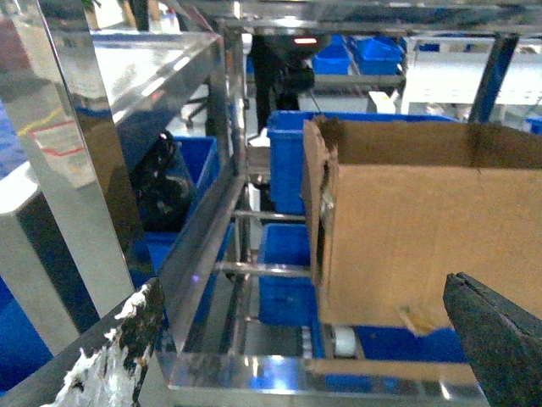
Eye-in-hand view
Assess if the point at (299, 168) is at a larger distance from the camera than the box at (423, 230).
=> yes
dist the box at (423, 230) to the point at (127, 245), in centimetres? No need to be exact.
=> 26 cm
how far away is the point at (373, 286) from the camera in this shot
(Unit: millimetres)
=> 354 mm.
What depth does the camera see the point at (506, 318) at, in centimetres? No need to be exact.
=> I'd estimate 8 cm.
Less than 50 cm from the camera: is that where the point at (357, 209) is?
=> yes
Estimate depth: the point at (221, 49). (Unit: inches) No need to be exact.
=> Depth: 32 in.
